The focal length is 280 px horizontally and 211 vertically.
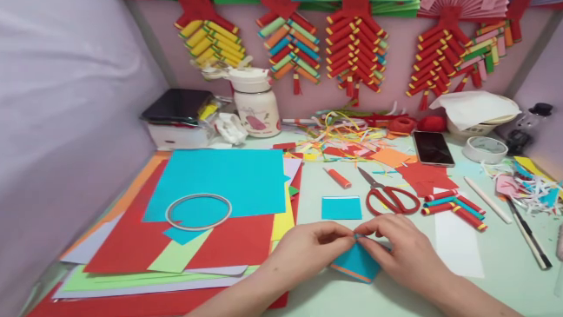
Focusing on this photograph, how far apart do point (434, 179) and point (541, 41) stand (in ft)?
1.47

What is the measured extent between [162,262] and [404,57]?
0.62m

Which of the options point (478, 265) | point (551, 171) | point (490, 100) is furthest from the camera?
point (490, 100)

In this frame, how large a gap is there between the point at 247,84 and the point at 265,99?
4.8 centimetres

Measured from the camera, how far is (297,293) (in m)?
0.32

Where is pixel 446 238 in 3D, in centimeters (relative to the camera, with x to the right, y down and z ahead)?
(23.9, 15.6, 35.4)

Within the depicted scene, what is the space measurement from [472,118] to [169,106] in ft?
2.16

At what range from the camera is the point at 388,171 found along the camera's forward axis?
1.660 feet

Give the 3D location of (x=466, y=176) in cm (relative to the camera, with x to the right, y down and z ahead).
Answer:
(36.0, 4.3, 47.7)

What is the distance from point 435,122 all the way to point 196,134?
1.654ft

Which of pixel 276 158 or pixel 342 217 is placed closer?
pixel 342 217

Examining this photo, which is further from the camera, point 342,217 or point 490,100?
point 490,100

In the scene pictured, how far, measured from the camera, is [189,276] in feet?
1.17

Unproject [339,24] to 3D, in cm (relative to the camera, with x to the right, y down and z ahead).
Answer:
(10.3, -30.1, 50.4)

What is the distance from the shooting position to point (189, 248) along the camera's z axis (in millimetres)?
400

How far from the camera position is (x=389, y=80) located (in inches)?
23.57

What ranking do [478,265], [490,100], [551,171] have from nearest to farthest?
[478,265]
[551,171]
[490,100]

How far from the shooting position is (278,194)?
0.47 m

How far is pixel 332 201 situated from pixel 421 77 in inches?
16.31

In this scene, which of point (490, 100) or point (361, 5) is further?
point (490, 100)

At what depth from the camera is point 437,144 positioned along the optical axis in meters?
0.63

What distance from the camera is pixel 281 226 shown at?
0.41 metres

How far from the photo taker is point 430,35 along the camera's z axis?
0.51 meters
